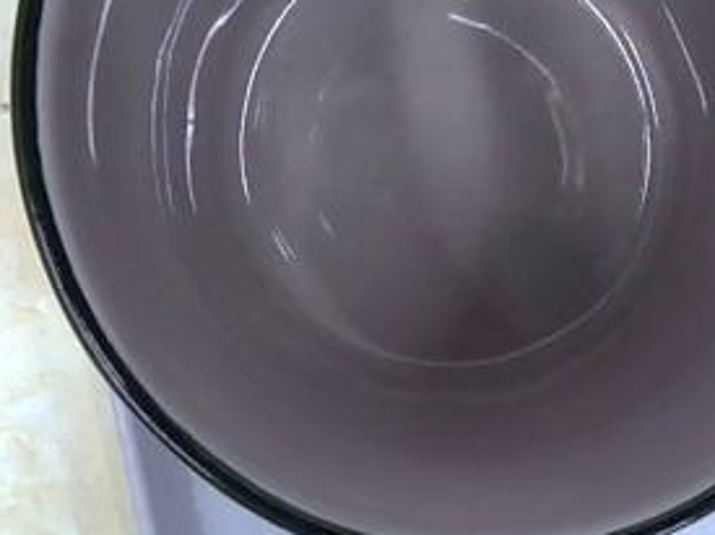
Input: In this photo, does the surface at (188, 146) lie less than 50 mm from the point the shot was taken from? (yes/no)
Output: No.
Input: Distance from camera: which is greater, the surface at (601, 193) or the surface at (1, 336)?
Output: The surface at (1, 336).
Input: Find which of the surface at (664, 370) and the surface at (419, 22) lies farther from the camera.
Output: The surface at (419, 22).
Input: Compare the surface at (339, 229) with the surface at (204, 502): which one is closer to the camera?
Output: The surface at (339, 229).
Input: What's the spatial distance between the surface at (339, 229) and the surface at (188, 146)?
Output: 26 mm.
